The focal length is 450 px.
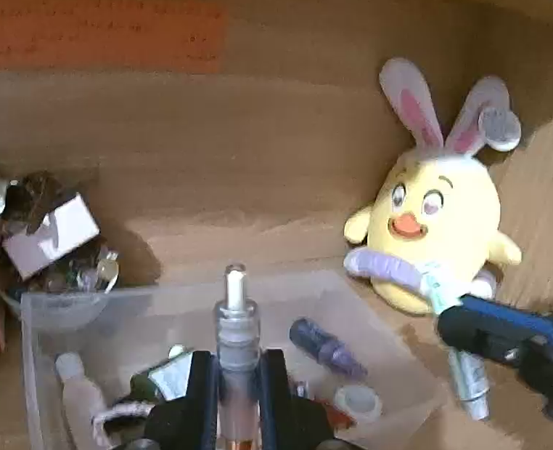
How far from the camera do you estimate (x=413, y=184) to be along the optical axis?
455mm

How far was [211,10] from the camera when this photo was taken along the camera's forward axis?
35.7 centimetres

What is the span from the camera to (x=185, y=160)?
0.416 meters

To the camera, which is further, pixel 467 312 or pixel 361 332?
pixel 361 332

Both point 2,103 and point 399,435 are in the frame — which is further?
point 2,103

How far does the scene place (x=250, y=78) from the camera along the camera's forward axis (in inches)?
16.02

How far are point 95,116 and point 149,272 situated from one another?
0.175m

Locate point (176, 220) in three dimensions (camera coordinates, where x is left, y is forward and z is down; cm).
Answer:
(10.0, 44.1, -0.5)

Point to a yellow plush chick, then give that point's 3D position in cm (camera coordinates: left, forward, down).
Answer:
[437,233], at (-16.2, 43.1, 0.7)

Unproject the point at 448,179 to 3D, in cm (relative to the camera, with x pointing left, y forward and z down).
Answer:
(-17.7, 43.6, -4.8)

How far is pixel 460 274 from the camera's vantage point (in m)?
0.429

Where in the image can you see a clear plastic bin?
(183, 295)

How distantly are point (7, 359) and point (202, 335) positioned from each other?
168 mm

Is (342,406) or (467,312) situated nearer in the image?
(467,312)

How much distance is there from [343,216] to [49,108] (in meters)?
0.357

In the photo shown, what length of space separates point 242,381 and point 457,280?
1.206ft

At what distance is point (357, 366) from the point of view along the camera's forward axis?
13.36 inches

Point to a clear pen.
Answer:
(235,313)

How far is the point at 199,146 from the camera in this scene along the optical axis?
416 millimetres

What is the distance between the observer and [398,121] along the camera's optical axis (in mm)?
514
